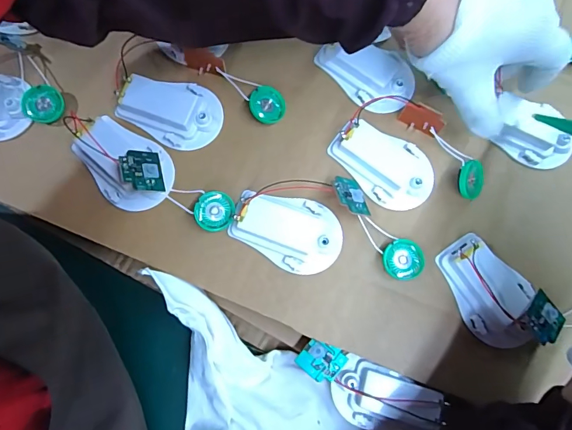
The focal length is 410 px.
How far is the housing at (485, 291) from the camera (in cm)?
28.5
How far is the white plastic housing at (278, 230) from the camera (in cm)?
29.2
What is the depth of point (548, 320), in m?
0.275
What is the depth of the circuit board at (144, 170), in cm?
28.9
